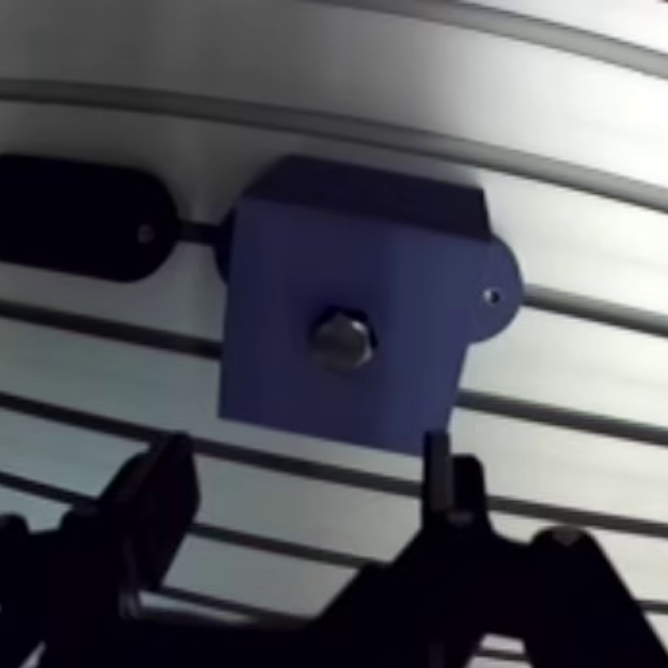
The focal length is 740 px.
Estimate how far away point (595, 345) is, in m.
0.29
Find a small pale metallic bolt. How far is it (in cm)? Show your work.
Location: (343, 339)
Edges: (310, 340), (374, 340)
Size in pixels = 374 - 310 = 64 px
Physical size ≈ 1.9 cm
Distance from the camera = focal length · physical size / size in pixels = 740 · 1.9 / 64 = 22.0 cm
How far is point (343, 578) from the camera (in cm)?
35.8
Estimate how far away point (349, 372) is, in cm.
22.5
